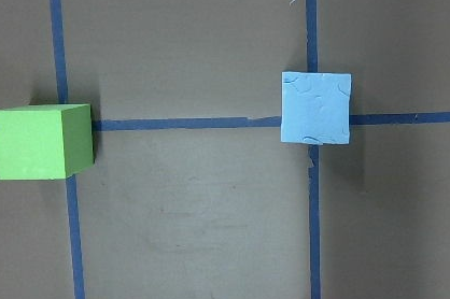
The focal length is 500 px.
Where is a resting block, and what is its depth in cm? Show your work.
Location: (42, 142)
Edges: (40, 106), (44, 179)
Span in the image = sqrt((44 - 40)^2 + (179 - 106)^2) = 73 px
Real span ≈ 6.4 cm
Depth = focal length * real span / span in the image = 500 * 6.4 / 73 = 43.8 cm
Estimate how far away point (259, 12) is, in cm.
47.6
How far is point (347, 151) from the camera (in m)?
0.493
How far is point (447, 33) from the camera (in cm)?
47.9
